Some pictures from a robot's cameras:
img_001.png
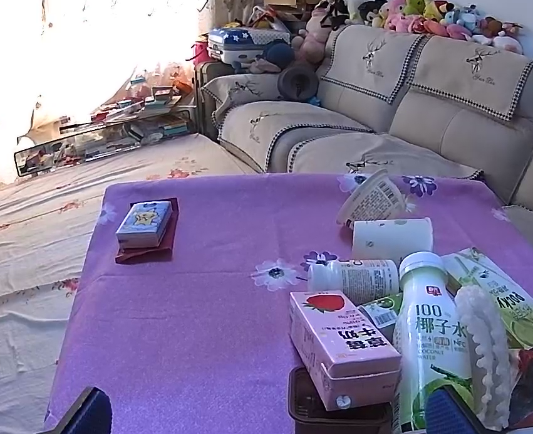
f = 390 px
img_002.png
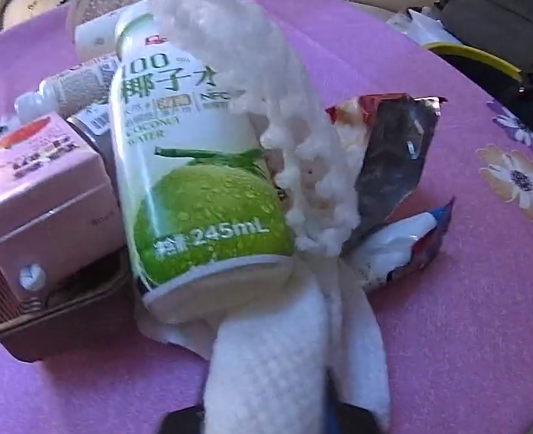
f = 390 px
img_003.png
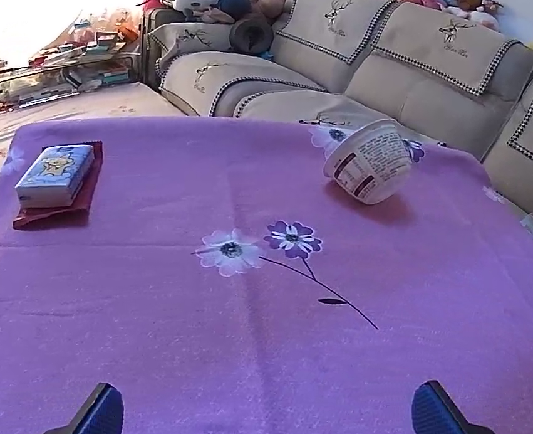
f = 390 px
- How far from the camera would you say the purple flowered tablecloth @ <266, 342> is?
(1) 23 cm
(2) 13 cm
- 1
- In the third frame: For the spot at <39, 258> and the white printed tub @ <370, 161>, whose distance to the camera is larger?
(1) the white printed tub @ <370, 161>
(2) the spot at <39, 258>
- 1
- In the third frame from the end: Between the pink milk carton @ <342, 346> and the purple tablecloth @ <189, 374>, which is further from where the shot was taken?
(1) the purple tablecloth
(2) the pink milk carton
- 1
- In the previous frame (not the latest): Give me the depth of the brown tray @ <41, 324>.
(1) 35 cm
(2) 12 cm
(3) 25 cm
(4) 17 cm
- 2
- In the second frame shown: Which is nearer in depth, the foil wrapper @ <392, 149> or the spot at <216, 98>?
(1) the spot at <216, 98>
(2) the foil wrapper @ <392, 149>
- 1
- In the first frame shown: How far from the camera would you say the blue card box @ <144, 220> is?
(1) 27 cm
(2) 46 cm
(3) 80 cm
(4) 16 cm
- 2
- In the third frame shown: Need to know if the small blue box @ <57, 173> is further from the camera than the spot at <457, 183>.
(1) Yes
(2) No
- 2
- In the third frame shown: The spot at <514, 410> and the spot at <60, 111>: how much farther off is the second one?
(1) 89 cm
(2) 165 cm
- 2
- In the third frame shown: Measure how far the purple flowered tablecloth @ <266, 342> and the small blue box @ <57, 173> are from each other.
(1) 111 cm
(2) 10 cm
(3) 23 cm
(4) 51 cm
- 3
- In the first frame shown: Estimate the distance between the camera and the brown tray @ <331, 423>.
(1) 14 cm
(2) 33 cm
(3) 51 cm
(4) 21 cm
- 4
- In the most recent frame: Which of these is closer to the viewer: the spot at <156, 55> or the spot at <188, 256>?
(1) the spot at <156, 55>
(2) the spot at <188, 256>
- 2
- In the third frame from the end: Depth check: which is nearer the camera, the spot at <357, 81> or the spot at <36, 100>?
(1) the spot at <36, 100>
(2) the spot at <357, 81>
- 2
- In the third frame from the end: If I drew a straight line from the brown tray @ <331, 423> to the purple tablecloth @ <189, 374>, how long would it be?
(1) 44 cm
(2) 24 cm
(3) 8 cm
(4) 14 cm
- 4
